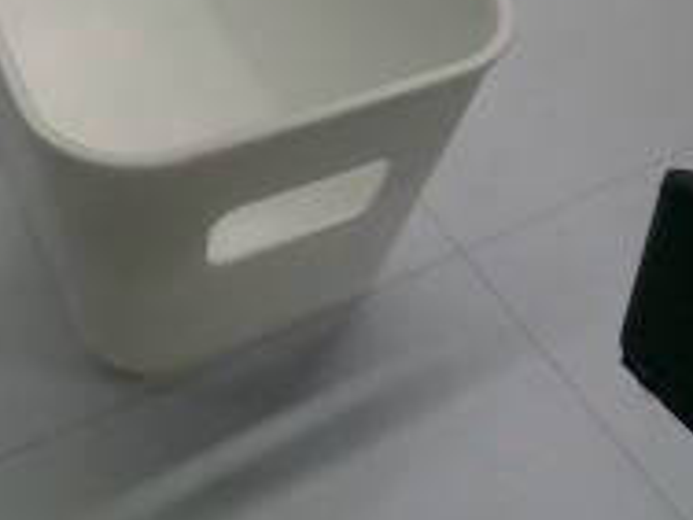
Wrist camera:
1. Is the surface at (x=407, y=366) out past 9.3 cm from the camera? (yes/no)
Yes
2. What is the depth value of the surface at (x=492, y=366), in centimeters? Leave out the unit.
23.0
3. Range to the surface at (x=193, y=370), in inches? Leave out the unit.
8.3
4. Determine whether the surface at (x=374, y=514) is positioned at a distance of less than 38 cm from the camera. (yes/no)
Yes
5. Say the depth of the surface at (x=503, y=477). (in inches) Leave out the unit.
8.3
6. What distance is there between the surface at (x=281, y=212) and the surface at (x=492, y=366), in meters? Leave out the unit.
0.074
